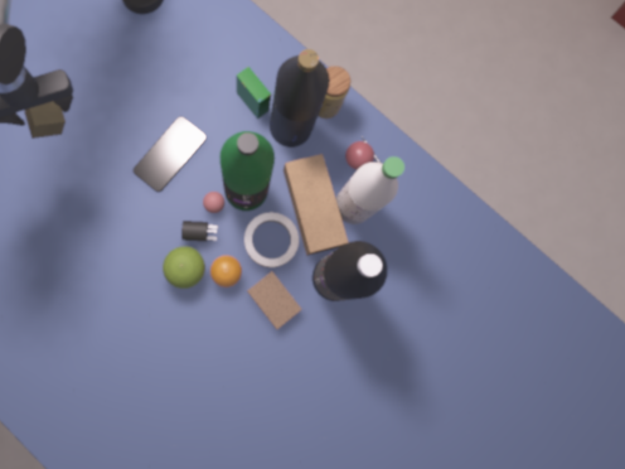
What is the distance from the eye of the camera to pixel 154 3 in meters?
1.092

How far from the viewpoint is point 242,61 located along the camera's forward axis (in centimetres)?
113.0

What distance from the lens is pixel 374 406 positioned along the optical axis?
1067 millimetres

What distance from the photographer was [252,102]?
3.482 feet

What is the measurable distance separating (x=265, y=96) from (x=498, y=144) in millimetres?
1401

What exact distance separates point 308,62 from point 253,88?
0.237m

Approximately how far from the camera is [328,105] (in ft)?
3.461

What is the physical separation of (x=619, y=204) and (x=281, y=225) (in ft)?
5.397

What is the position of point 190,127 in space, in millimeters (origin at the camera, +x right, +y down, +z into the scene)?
(-245, -215, 1088)

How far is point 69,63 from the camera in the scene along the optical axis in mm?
1083

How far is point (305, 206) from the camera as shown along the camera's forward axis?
1044 mm

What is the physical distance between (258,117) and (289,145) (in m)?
0.086

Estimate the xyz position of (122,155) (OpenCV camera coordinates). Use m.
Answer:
(-0.380, -0.158, 1.071)

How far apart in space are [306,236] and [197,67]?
42.5 centimetres

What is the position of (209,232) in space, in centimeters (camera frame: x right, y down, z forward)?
(-19.7, -0.4, 104.7)

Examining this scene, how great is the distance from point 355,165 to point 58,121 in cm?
55.0

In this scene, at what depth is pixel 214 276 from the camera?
101.6cm

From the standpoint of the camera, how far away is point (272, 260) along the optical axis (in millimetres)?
1056
